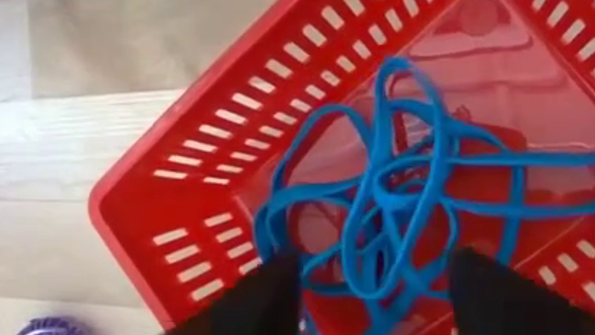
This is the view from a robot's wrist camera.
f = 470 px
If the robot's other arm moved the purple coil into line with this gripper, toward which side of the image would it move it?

Right.

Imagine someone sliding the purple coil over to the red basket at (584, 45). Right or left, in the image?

Right.

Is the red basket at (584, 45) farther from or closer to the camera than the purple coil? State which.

Closer.

